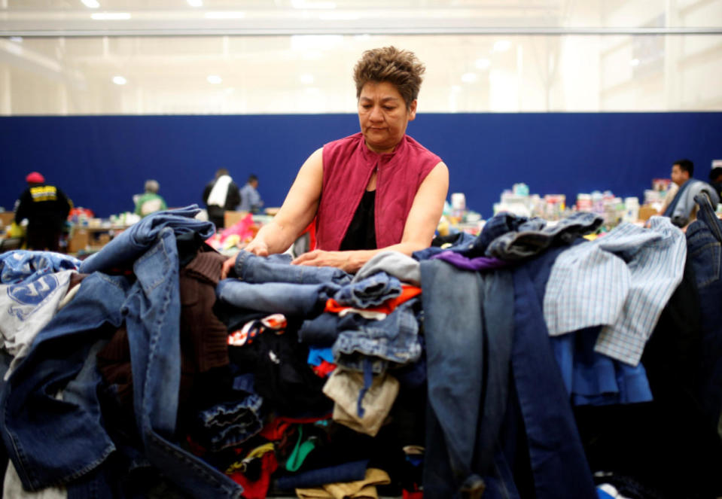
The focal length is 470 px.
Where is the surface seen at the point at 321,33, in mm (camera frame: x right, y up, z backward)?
(-698, 3780, -8281)

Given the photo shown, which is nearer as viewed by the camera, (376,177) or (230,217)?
(376,177)

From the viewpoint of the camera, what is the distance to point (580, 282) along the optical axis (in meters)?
1.05

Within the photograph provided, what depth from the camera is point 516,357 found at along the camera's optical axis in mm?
1034

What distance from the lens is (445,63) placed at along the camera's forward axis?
906 centimetres

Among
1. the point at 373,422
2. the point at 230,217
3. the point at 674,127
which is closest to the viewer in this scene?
the point at 373,422

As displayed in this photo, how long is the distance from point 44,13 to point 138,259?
976 centimetres

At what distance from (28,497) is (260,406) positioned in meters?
0.52

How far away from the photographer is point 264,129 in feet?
29.3

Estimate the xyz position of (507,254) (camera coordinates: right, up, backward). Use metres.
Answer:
(0.34, -0.01, -1.09)

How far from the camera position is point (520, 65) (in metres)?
8.90

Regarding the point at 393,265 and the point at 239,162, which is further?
the point at 239,162

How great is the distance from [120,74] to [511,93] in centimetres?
751

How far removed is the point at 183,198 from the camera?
30.1ft

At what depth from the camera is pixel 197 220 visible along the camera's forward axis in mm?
1279

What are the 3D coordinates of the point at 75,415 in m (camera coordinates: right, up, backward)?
(-0.63, -0.36, -1.04)

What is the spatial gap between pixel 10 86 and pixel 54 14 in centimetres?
175

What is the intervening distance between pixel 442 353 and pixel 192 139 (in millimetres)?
8948

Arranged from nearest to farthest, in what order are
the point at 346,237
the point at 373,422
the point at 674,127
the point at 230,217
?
1. the point at 373,422
2. the point at 346,237
3. the point at 230,217
4. the point at 674,127

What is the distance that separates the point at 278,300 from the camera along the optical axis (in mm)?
1126

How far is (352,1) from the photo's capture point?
8492mm

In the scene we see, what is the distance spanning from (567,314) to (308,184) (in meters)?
1.07

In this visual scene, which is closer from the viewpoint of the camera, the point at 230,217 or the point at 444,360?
the point at 444,360
